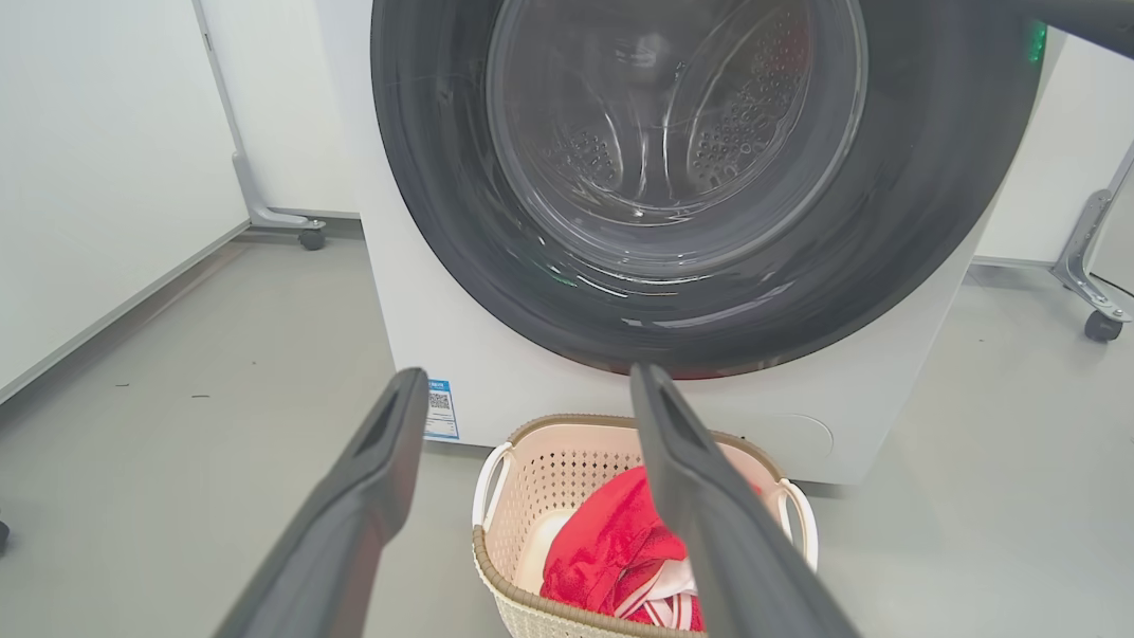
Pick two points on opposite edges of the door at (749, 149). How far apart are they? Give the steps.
Physical span ≈ 45.8 cm
Opposite edges: (385, 149), (1016, 149)
Span in the image = 1016 − 385 = 631 px
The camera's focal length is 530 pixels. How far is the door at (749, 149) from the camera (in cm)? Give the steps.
Distance = focal length × physical span / span in the image = 530 × 45.8 / 631 = 38.5 cm
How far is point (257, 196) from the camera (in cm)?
120.0
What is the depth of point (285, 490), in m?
0.66
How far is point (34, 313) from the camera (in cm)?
78.3
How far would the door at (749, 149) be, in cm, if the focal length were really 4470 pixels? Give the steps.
Distance = focal length × physical span / span in the image = 4470 × 45.8 / 631 = 324.4 cm
